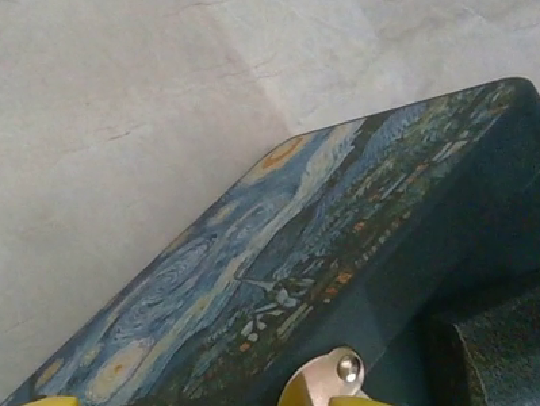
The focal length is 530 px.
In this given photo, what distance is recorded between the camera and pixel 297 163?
18.8cm

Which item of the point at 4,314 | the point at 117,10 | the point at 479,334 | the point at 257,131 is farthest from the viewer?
the point at 257,131

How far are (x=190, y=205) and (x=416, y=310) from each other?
13.2 centimetres

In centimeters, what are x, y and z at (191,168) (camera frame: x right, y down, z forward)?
(-3.3, -1.4, 22.1)

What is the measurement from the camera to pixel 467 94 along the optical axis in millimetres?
139

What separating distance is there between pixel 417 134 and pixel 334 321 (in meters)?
0.062

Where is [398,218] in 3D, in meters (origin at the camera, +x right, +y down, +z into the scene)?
(0.025, 0.003, 0.110)

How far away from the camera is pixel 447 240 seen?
11.0 centimetres

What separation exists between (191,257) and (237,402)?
89 mm

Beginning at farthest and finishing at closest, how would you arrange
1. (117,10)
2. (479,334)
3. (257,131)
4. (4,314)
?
(257,131) > (117,10) > (4,314) > (479,334)

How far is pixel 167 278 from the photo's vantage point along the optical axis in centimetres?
17.6

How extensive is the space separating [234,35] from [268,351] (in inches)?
6.56

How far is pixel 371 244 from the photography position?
0.108m

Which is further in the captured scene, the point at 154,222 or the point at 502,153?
the point at 154,222

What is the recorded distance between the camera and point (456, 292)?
4.36 inches

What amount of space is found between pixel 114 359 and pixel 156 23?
0.456 ft

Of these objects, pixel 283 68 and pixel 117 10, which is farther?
pixel 283 68

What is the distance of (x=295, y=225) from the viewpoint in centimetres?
14.1

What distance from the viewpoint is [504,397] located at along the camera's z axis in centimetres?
10.1

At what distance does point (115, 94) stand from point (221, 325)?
12.5 cm

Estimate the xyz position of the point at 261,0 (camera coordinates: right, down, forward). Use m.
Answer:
(-0.004, -0.089, 0.238)

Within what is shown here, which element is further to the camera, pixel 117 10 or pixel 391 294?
pixel 117 10

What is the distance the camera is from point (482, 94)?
13.4 cm
